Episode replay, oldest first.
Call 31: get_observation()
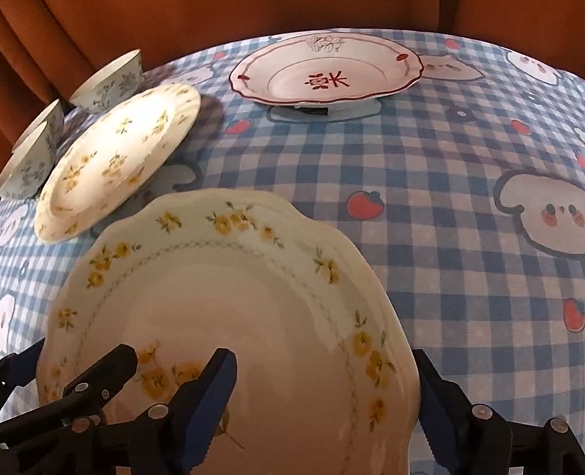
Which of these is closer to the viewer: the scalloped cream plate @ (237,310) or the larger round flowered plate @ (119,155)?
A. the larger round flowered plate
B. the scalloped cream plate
B. the scalloped cream plate
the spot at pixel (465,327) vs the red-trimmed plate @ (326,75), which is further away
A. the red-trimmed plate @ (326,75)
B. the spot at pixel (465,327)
A. the red-trimmed plate @ (326,75)
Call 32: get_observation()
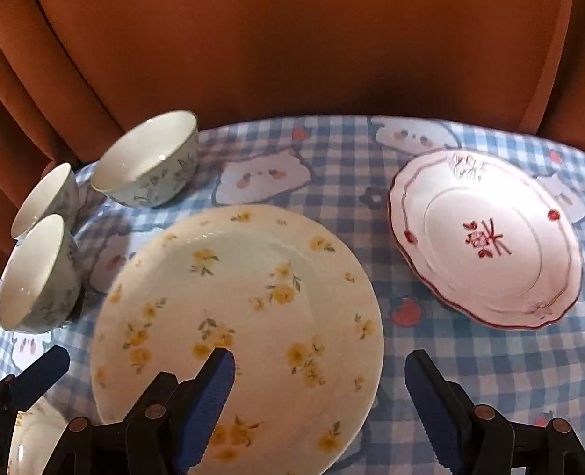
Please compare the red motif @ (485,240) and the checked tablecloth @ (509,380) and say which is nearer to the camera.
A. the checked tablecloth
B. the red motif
A. the checked tablecloth
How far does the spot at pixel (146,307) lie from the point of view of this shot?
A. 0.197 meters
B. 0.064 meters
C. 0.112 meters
A. 0.197 meters
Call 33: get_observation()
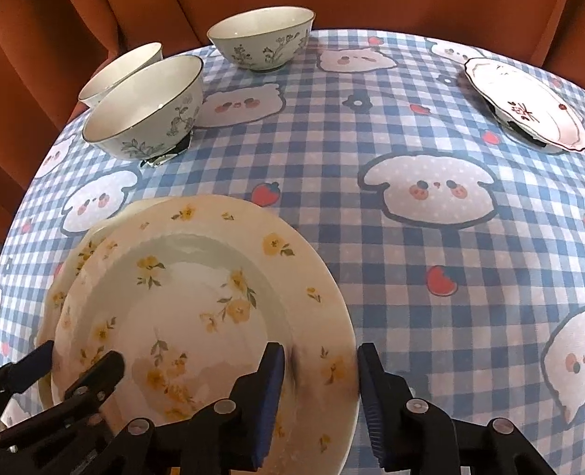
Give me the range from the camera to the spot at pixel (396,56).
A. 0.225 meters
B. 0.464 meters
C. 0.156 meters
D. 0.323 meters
D. 0.323 meters
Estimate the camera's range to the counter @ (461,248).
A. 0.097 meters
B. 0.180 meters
B. 0.180 meters
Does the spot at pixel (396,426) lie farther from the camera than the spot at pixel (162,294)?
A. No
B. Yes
A. No
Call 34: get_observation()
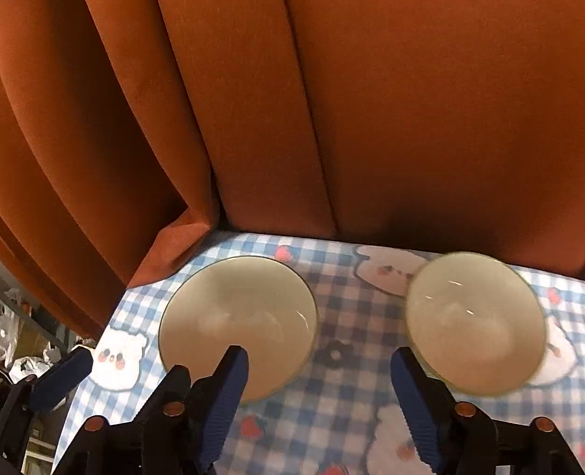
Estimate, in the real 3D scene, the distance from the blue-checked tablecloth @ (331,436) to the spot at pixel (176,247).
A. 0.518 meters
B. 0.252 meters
B. 0.252 meters
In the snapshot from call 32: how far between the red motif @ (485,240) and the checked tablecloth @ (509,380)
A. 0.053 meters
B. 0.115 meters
B. 0.115 meters
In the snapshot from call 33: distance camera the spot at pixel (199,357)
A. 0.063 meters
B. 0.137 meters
B. 0.137 meters
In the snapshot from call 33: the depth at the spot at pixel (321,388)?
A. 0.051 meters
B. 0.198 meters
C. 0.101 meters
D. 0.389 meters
C. 0.101 meters
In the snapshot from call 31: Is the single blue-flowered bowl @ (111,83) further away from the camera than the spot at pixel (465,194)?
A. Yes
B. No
A. Yes
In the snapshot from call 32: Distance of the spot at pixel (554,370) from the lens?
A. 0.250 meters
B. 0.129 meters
B. 0.129 meters
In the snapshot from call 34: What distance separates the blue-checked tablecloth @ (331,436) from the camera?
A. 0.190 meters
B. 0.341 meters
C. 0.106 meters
A. 0.190 meters
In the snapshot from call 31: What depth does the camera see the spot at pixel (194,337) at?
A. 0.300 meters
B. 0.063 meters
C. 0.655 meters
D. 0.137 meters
D. 0.137 meters
